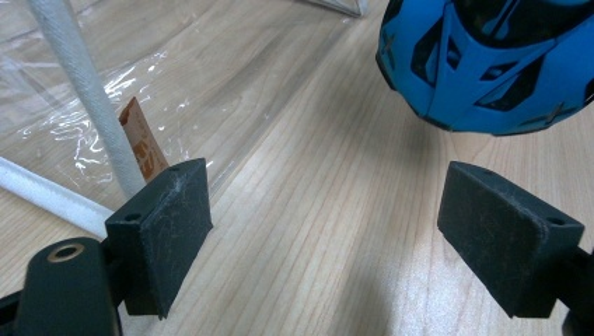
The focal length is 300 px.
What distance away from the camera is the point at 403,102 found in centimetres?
18.8

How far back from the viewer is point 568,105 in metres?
0.091

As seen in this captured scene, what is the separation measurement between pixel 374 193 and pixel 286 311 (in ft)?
0.219

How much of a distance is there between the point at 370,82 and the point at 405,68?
95 mm

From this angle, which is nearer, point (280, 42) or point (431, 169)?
point (431, 169)

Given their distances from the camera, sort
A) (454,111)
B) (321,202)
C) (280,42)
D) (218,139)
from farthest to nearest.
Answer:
(280,42) > (218,139) > (321,202) > (454,111)

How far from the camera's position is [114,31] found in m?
0.221

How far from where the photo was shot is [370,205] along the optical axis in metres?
0.140

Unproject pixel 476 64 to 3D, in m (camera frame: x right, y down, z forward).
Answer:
(0.057, -0.032, 0.095)

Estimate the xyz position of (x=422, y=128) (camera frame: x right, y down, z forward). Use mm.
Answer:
(73, -23, 175)

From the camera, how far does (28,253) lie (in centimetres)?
11.7

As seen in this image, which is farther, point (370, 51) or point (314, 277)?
point (370, 51)

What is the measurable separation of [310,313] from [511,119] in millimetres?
96

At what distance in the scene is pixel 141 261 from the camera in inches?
2.45

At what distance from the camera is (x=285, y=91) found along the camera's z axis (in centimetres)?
18.8

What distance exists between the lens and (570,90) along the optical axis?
88 millimetres

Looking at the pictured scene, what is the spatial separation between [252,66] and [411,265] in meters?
0.154
